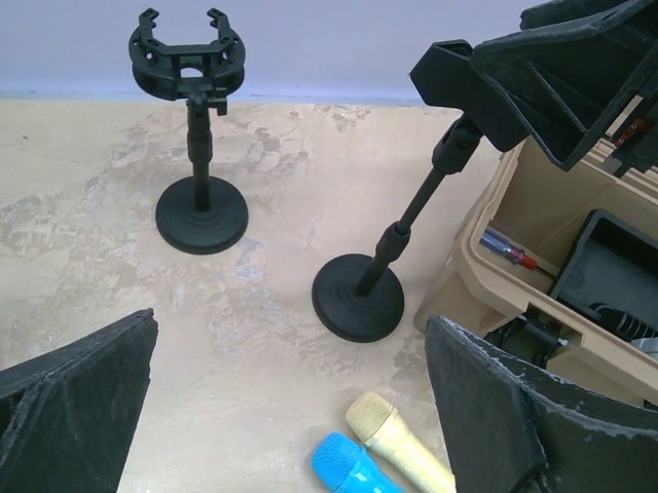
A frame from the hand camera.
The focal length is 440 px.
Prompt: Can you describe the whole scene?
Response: Two black stands with round bases are on a mottled beige surface, one upright and the other leaning. A blue microphone and a pale yellow one lie side by side between the dark gripper fingers. On the right is an open tan container holding a screwdriver and a black tray.

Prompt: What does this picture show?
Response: It shows a gripper's view of two black stands and two toy-like microphones, one blue and one yellow, beside an open tan toolbox.

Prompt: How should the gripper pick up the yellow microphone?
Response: Gently, across its handle.

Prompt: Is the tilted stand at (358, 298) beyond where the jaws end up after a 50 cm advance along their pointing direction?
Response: No

